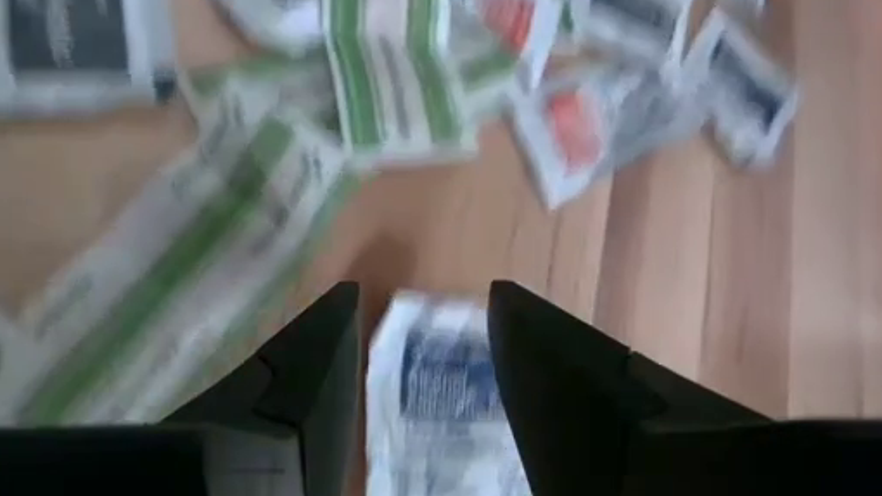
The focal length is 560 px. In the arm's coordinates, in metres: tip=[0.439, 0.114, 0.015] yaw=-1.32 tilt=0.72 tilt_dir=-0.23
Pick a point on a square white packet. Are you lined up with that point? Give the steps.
Square white packet: at (429, 396)
Where the gripper would land if it went straight down: (383, 309)
Gap right in the picture ≈ 0.013 m
Gap up in the picture ≈ -0.019 m
Picture right, in the arm's axes = (cos(yaw), sin(yaw)) = (cos(-1.32), sin(-1.32)) = (0.248, -0.969)
Picture up, in the arm's axes = (-sin(yaw), cos(yaw)) = (0.969, 0.248)
Move = gap right · picture right + gap up · picture up = 0.013 · (0.248, -0.969) + (-0.019) · (0.969, 0.248) = (-0.015, -0.017) m
Goal = tip + move = (0.439, 0.114) + (-0.015, -0.017) = (0.424, 0.097) m
Length of the move = √((-0.015)² + (-0.017)²) = 0.023 m
Lined up (within 0.02 m)? 0.023 ≥ 0.02, so no
